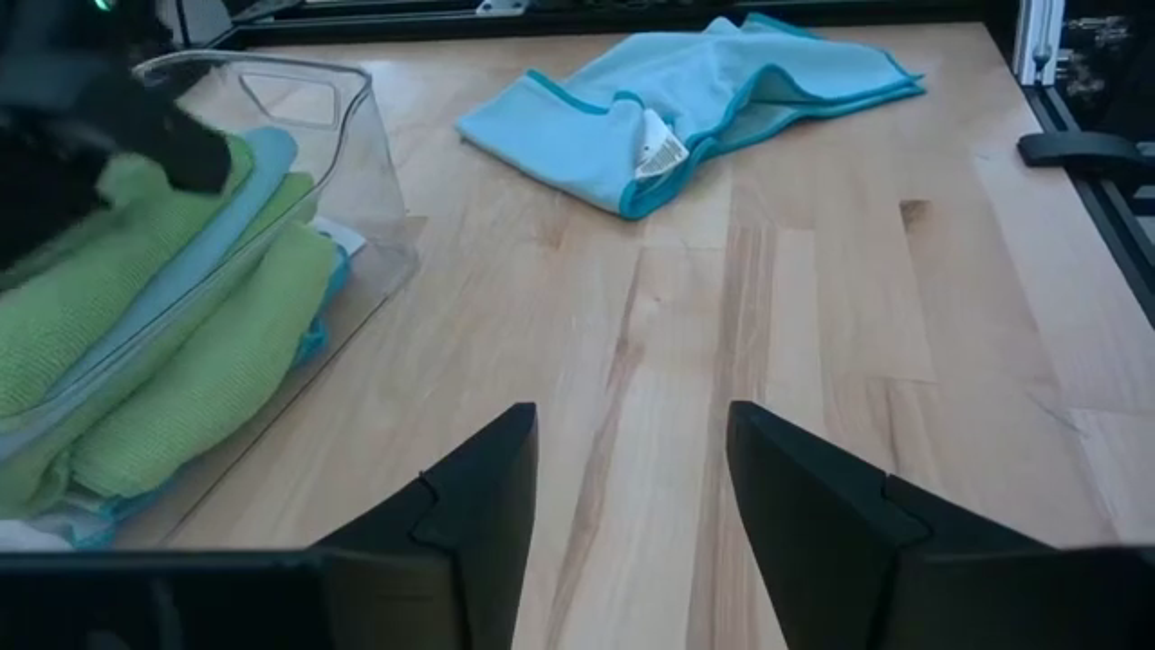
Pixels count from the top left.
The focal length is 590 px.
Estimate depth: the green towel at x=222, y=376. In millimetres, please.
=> 257 mm
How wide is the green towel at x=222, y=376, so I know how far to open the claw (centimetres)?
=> 4.3 cm
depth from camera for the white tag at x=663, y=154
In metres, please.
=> 0.355 m
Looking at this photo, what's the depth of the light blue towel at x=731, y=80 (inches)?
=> 16.3 in
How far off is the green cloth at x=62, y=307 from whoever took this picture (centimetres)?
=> 20.8 cm
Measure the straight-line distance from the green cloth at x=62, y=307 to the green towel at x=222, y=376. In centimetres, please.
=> 6.3 cm
